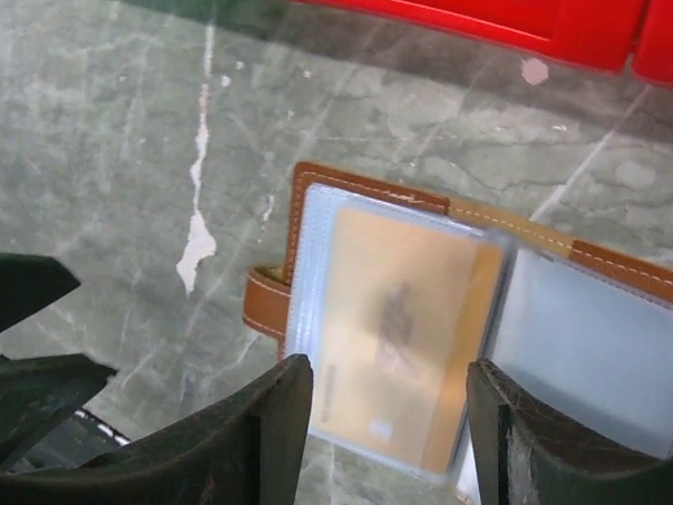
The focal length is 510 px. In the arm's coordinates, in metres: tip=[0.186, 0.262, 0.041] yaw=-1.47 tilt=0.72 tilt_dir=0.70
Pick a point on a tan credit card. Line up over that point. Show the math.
Tan credit card: pixel (412, 289)
Where the gripper would land: (423, 343)
Error right in the image ≈ -0.004 m
Error up in the image ≈ 0.018 m
Image right, in the arm's axes = (cos(yaw), sin(yaw)) = (cos(-1.47), sin(-1.47)) = (0.101, -0.995)
Image up, in the arm's axes = (-sin(yaw), cos(yaw)) = (0.995, 0.101)
Move = error right × image right + error up × image up = -0.004 × (0.101, -0.995) + 0.018 × (0.995, 0.101) = (0.018, 0.006) m
Target = tip + move = (0.186, 0.262) + (0.018, 0.006) = (0.204, 0.268) m
Distance to move = √(0.018² + 0.006²) = 0.019 m
Lined up to begin with (within 0.02 m)? 0.019 < 0.02, so yes
